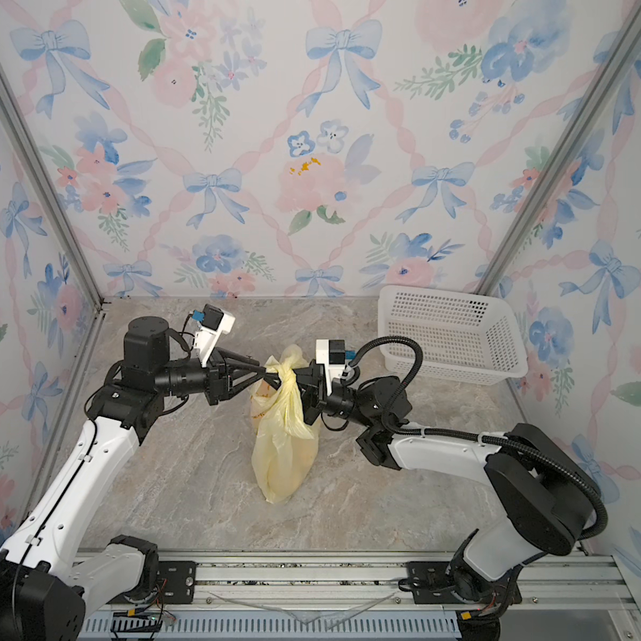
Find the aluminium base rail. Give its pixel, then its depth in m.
(243, 595), 0.752 m
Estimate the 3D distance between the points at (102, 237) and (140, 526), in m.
0.750
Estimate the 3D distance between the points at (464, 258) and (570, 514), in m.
0.854
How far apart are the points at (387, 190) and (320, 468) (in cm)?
70.1
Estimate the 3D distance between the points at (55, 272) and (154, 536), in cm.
71.2
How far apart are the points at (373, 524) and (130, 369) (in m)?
0.600
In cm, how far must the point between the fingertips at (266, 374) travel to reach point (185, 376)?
14.3
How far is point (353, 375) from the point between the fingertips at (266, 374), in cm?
14.9
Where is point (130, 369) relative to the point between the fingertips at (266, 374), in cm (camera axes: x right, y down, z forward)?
-19.5, -1.6, -11.2
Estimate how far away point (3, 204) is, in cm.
86.1
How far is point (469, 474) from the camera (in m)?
0.537
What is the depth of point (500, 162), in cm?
93.8
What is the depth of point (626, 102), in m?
0.767
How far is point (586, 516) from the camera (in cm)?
46.4
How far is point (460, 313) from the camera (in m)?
1.137
